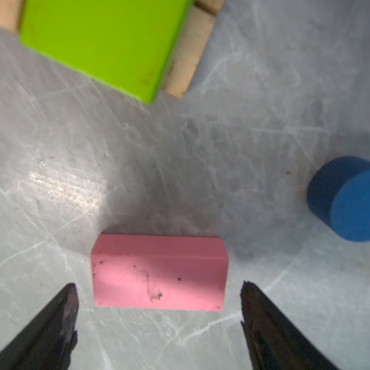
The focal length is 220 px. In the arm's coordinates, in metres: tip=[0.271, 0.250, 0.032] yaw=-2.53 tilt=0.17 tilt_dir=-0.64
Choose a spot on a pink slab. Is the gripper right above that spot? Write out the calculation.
Pink slab: at (159, 272)
Where the gripper would land: (158, 288)
Gap right in the picture ~ 0.001 m
Gap up in the picture ~ 0.008 m
Picture right, in the arm's axes = (cos(yaw), sin(yaw)) = (cos(-2.53), sin(-2.53)) = (-0.819, -0.574)
Picture up, in the arm's axes = (-sin(yaw), cos(yaw)) = (0.574, -0.819)
Move = gap right * picture right + gap up * picture up = 0.001 * (-0.819, -0.574) + 0.008 * (0.574, -0.819) = (0.004, -0.007) m
Target = tip + move = (0.271, 0.250) + (0.004, -0.007) = (0.275, 0.243) m
Distance to move = sqrt(0.004**2 + (-0.007)**2) = 0.008 m
Lined up (within 0.02 m)? 0.008 < 0.02, so yes
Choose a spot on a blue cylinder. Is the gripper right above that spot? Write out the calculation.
Blue cylinder: at (360, 199)
Where the gripper would land: (158, 288)
Gap right in the picture ~ 0.077 m
Gap up in the picture ~ 0.041 m
Picture right, in the arm's axes = (cos(yaw), sin(yaw)) = (cos(-2.53), sin(-2.53)) = (-0.819, -0.574)
Picture up, in the arm's axes = (-sin(yaw), cos(yaw)) = (0.574, -0.819)
Move = gap right * picture right + gap up * picture up = 0.077 * (-0.819, -0.574) + 0.041 * (0.574, -0.819) = (-0.040, -0.078) m
Target = tip + move = (0.271, 0.250) + (-0.040, -0.078) = (0.231, 0.172) m
Distance to move = sqrt((-0.040)**2 + (-0.078)**2) = 0.088 m
Lined up (within 0.02 m)? 0.088 >= 0.02, so no
